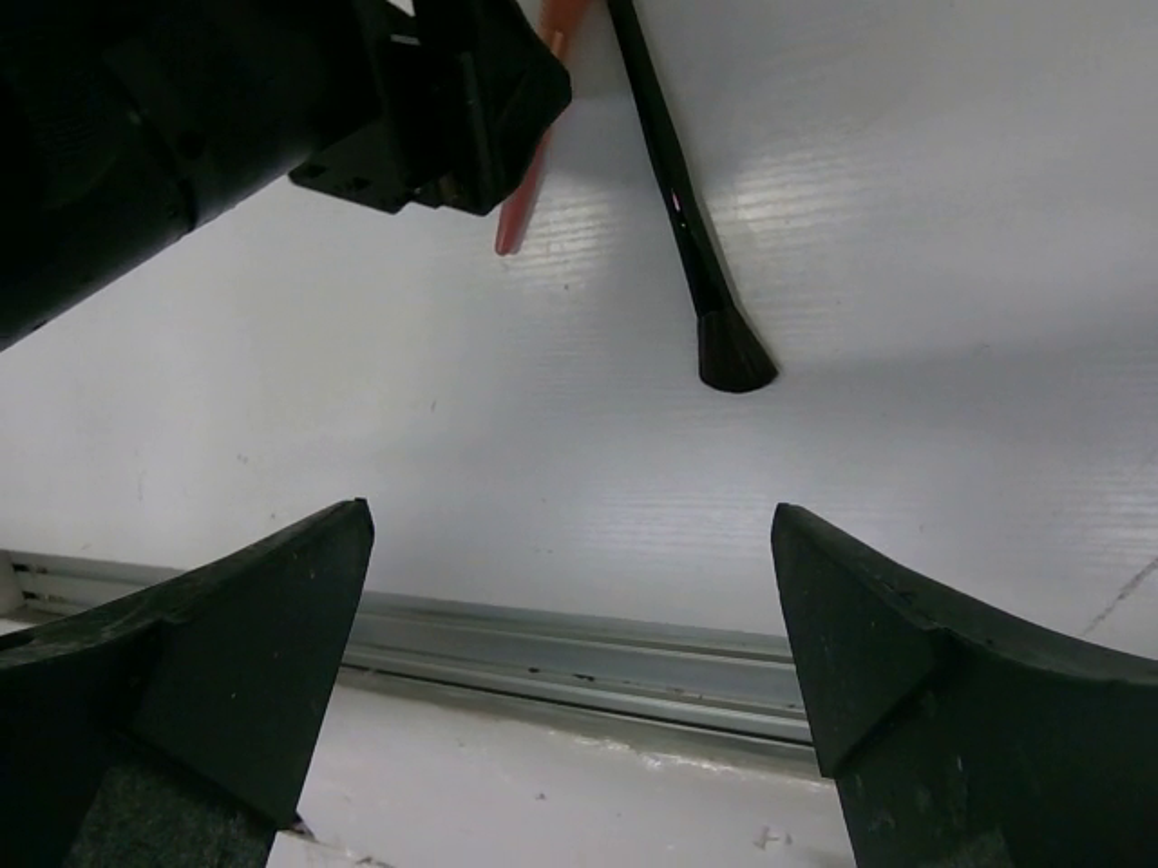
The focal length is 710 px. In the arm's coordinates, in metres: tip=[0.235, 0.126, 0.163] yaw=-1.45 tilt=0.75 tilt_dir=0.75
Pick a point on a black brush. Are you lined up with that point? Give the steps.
Black brush: at (733, 360)
Spot straight below the gripper: (763, 386)
Error right in the image ≈ -0.011 m
Error up in the image ≈ 0.009 m
Image right, in the arm's axes = (cos(yaw), sin(yaw)) = (cos(-1.45), sin(-1.45)) = (0.121, -0.993)
Image up, in the arm's axes = (-sin(yaw), cos(yaw)) = (0.993, 0.121)
Move = error right × image right + error up × image up = -0.011 × (0.121, -0.993) + 0.009 × (0.993, 0.121) = (0.008, 0.012) m
New position = tip + move = (0.235, 0.126) + (0.008, 0.012) = (0.243, 0.138) m
Length of the move = √(0.008² + 0.012²) = 0.014 m
Lined up (within 0.02 m)? 0.014 < 0.02, so yes
